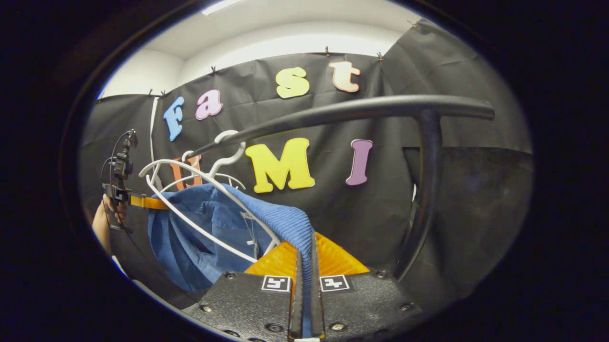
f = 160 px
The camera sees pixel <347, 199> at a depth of 0.841 meters.
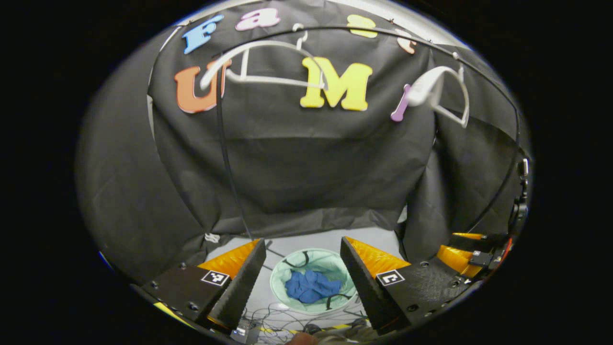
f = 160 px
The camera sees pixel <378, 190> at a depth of 0.864 meters.
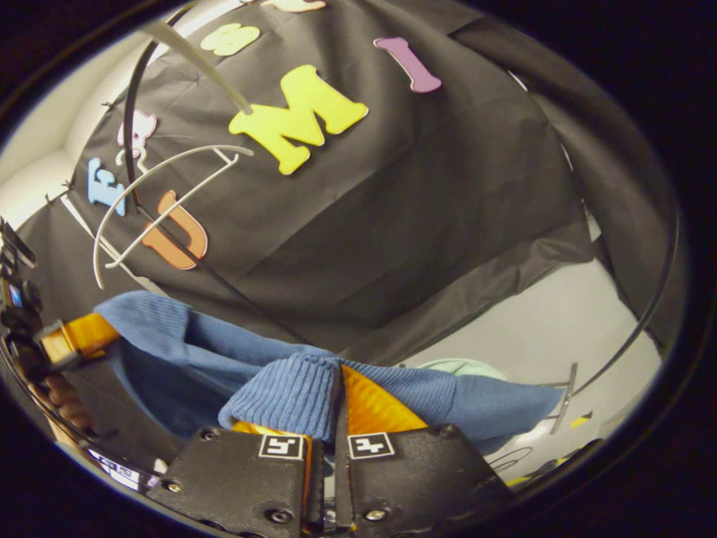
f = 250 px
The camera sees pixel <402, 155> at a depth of 0.662 meters.
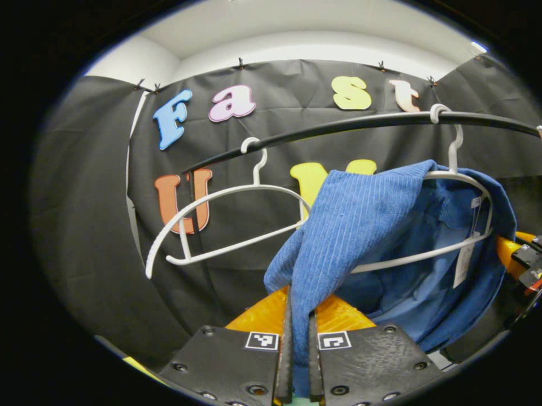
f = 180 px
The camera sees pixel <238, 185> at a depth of 0.666 meters.
